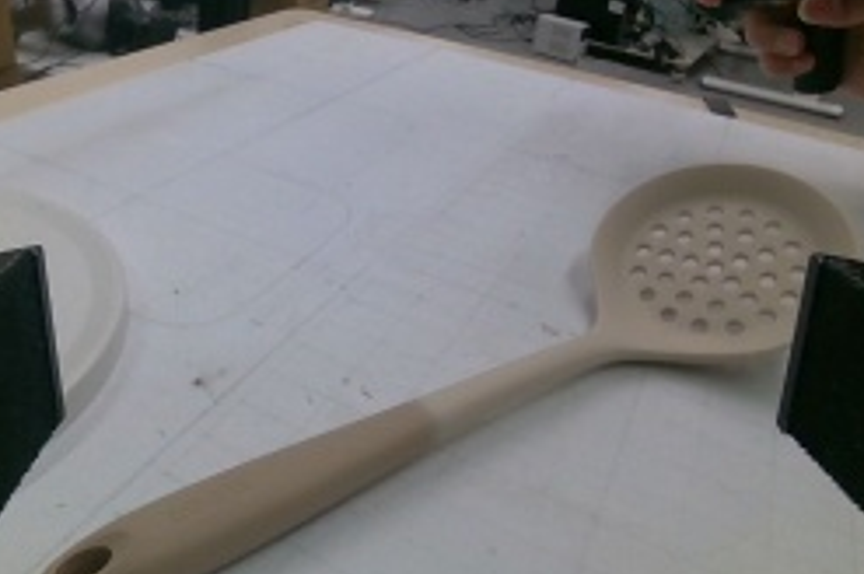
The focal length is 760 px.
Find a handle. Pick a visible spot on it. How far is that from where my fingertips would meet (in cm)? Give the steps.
Where the fingertips would meet: pixel (407, 288), depth ≈ 11.4 cm
Handle: pixel (169, 544), depth ≈ 19.5 cm
Forward = object depth − fingertip depth = 19.5 − 11.4 = 8.1 cm
Right of the fingertips ≈ -5.4 cm
Down from the fingertips ≈ 7.1 cm
Distance = √(forward² + right² + down²) = √(8.1² + (-5.4)² + 7.1²) = 12.0 cm
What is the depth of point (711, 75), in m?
3.28
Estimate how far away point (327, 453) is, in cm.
22.8
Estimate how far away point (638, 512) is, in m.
0.24
